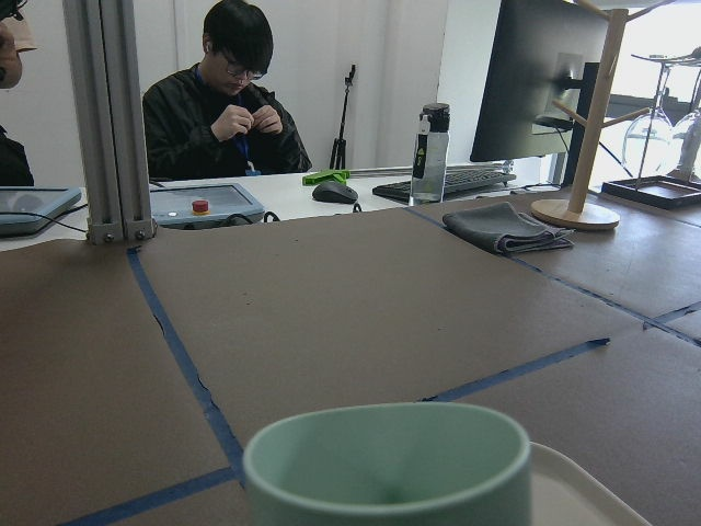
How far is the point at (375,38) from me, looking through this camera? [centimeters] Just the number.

245.7

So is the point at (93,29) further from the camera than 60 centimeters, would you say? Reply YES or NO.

NO

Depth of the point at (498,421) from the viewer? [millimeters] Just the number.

157

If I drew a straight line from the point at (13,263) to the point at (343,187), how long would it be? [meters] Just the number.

0.775

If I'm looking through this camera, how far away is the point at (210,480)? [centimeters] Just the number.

26.8

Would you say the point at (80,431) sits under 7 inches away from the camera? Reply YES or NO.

NO

